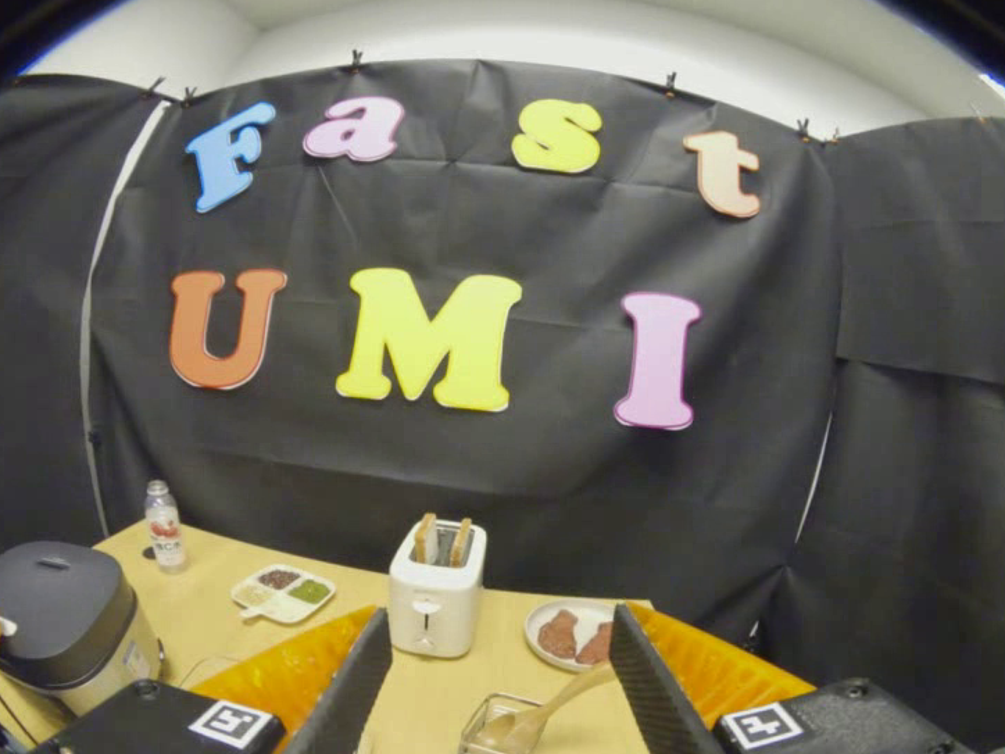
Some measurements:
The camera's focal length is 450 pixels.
- camera to the wooden spoon distance pls
Answer in centimetres. Answer in JSON.
- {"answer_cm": 36.8}
- need width of the white toaster
Answer in centimetres. Answer in JSON.
- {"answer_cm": 12.0}
- Which is at less depth: the chopstick holder or the plate? Answer in JSON.
- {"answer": "chopstick holder"}
